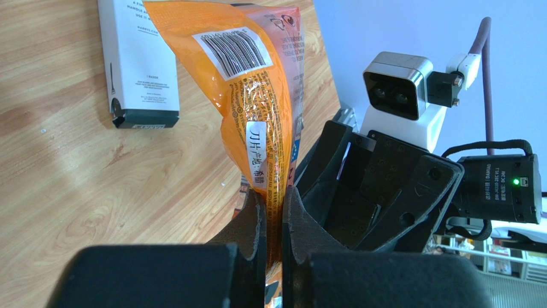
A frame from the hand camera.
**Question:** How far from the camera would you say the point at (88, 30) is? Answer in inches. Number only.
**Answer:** 9.6

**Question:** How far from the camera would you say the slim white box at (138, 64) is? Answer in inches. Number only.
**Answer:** 9.6

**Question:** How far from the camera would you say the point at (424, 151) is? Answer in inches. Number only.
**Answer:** 7.4

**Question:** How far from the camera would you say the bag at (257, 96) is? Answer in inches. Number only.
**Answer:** 4.1

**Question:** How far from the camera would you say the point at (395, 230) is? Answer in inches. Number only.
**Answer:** 6.6

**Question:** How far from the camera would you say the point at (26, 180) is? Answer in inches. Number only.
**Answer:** 8.3

